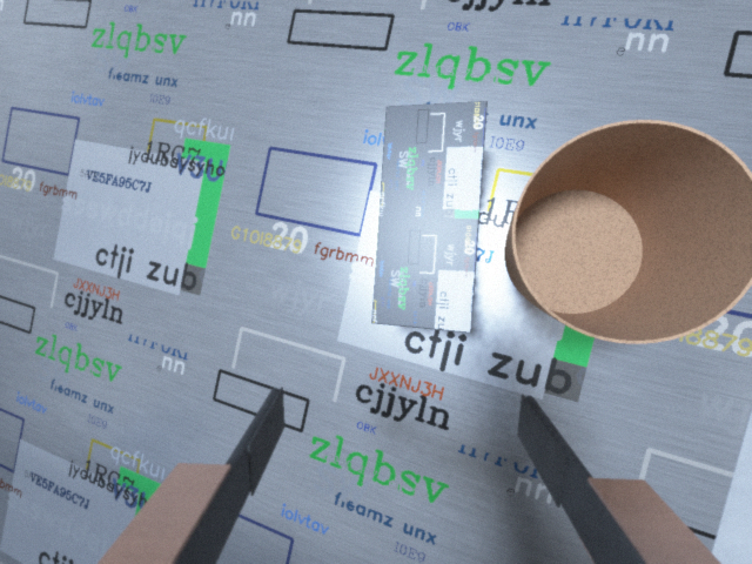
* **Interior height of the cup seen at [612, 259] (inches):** 4
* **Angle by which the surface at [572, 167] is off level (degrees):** 87
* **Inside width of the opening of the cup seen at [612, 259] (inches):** 4
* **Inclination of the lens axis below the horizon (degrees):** 76
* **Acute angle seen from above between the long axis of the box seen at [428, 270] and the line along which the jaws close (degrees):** 87
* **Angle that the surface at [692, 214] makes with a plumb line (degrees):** 3
